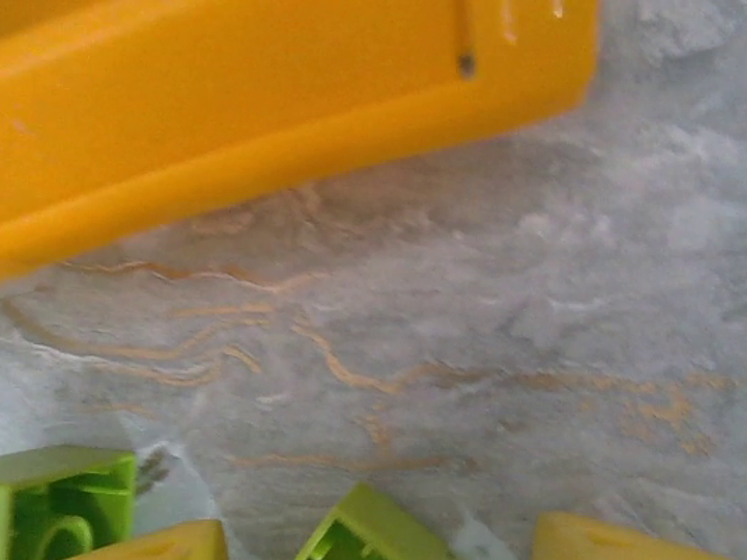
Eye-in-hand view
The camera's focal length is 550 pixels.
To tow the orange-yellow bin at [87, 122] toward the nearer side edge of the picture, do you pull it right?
no

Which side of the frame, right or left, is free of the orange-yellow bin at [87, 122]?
right

